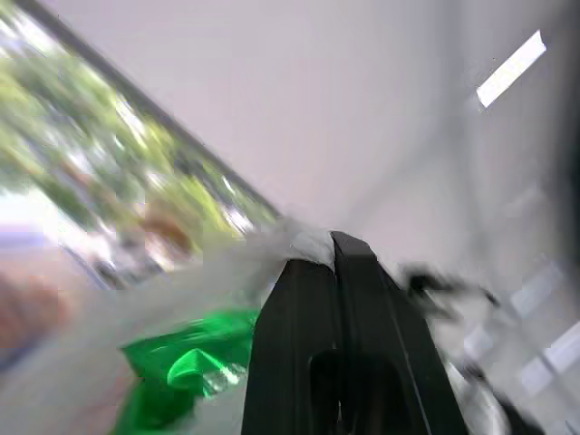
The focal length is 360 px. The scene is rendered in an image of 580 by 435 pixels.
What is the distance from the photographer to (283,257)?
97mm

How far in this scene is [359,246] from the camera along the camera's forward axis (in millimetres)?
88

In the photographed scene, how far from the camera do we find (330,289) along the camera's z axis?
0.07 meters

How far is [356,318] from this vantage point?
64 millimetres

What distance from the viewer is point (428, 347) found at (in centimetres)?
6.1

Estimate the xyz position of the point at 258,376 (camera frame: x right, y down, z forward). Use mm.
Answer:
(-6, 27, 62)

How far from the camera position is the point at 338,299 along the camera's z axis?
7.0 cm

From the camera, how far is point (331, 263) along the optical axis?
80mm

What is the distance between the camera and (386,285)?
2.87 inches

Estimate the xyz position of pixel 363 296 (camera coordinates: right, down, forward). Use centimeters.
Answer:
(1.4, 1.5, 6.9)

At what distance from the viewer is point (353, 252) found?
0.273ft

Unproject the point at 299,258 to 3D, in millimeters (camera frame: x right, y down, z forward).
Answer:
(2, 9, 77)
